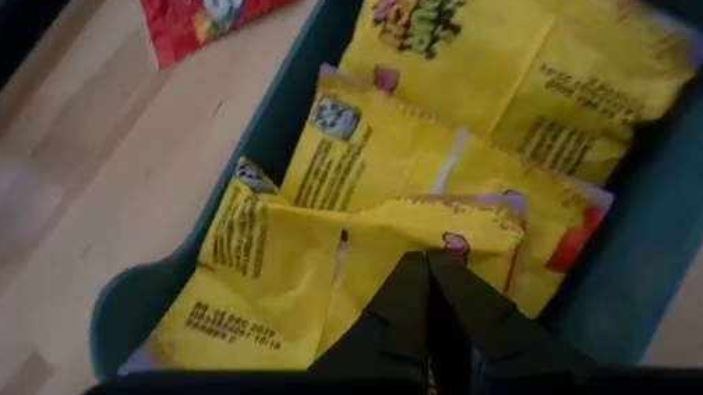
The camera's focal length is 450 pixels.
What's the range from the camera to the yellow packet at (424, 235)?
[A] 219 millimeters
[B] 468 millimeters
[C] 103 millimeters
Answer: C
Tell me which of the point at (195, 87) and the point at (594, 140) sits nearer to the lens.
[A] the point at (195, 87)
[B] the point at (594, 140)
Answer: B
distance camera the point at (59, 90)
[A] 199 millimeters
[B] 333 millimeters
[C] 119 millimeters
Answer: A
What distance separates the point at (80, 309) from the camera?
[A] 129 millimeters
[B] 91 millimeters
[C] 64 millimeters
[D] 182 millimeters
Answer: D
